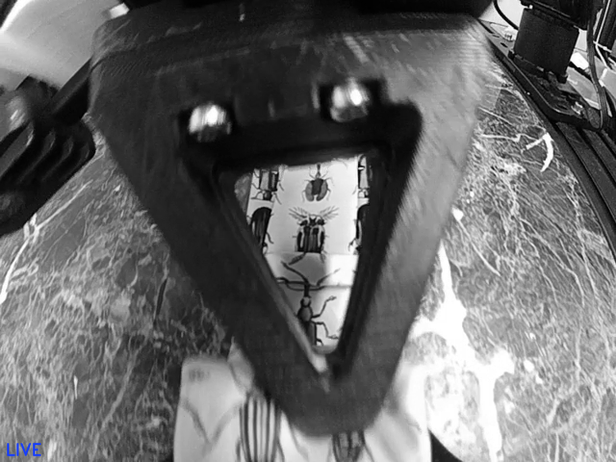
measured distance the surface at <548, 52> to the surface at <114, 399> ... 40.4 cm
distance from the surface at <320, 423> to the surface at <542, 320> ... 11.1 cm
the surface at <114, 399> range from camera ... 9.8 cm
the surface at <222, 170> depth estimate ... 6.0 cm
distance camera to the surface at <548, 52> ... 22.0 cm
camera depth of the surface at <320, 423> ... 5.8 cm
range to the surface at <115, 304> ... 12.3 cm
